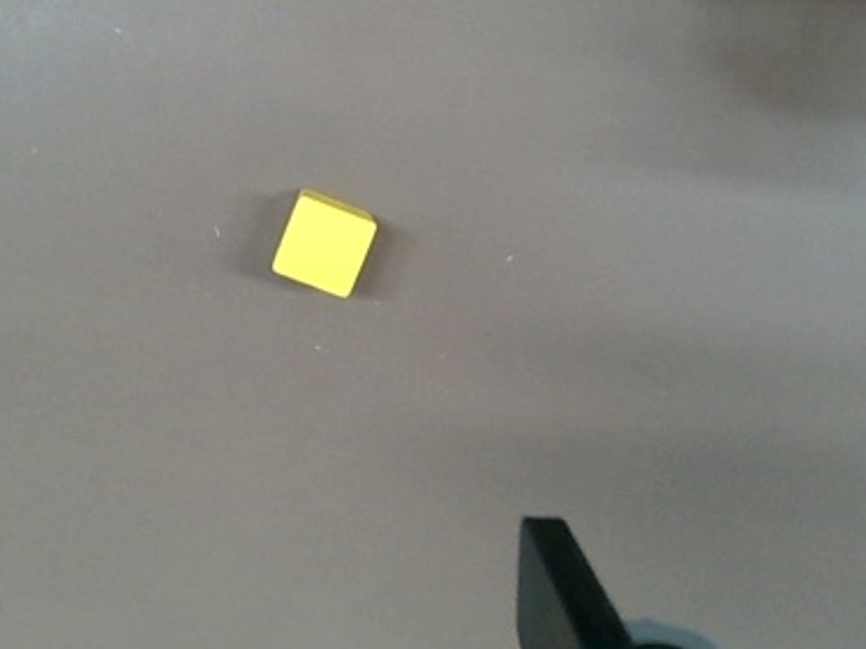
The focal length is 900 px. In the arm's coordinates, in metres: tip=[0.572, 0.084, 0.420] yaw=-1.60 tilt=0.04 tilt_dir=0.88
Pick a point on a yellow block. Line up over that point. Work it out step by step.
Yellow block: pixel (326, 239)
Where the gripper would land: (320, 255)
Gap right in the image ≈ 0.004 m
Gap up in the image ≈ 0.010 m
Image right, in the arm's axes = (cos(yaw), sin(yaw)) = (cos(-1.60), sin(-1.60)) = (-0.029, -1.000)
Image up, in the arm's axes = (-sin(yaw), cos(yaw)) = (1.000, -0.029)
Move = gap right × image right + gap up × image up = 0.004 × (-0.029, -1.000) + 0.010 × (1.000, -0.029) = (0.010, -0.004) m
Goal = tip + move = (0.572, 0.084) + (0.010, -0.004) = (0.582, 0.080) m
Distance to move = √(0.010² + (-0.004)²) = 0.011 m
Lined up before the move (within 0.02 m)? 0.011 < 0.02, so yes
